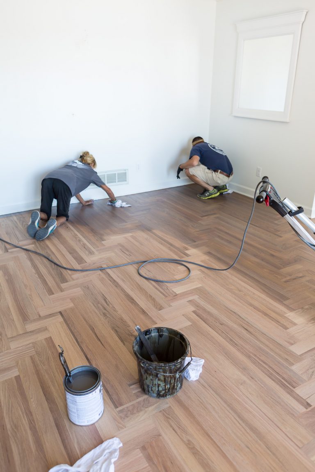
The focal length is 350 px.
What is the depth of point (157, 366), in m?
1.734
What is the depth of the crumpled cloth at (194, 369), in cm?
185.0
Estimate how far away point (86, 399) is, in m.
1.570
